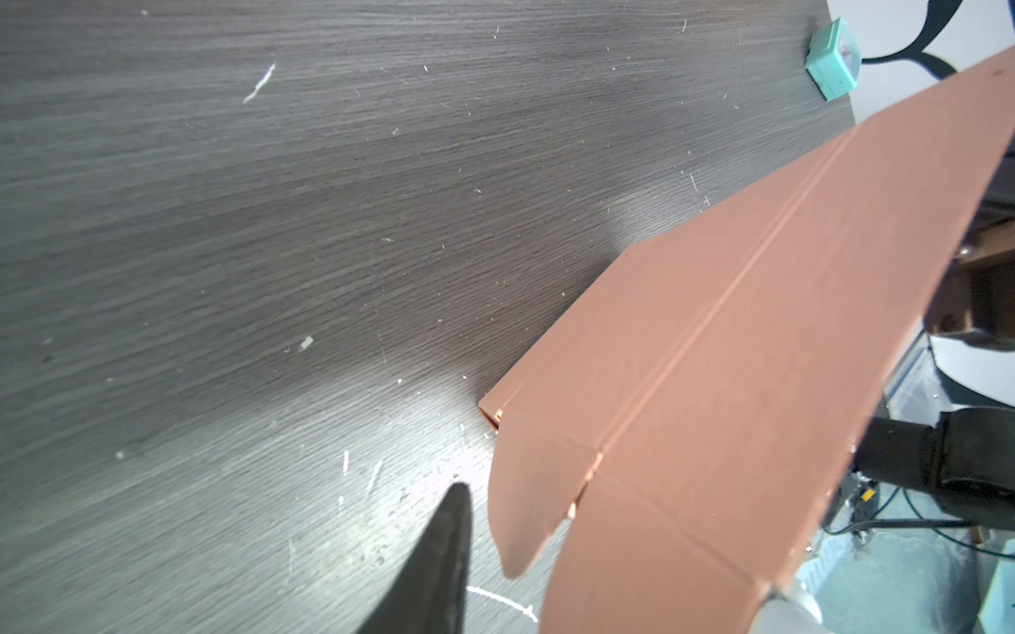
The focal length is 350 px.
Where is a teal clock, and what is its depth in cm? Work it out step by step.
Location: (832, 66)
Endpoints: (817, 29), (851, 91)
Size in the image = sqrt((851 - 817)^2 + (91 - 29)^2) = 71 px
Real size ≈ 8.2 cm
Distance = focal length * real size / size in the image = 350 * 8.2 / 71 = 40.4 cm
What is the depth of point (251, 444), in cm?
15.8
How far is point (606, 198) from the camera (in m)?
0.265
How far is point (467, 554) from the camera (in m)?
0.093
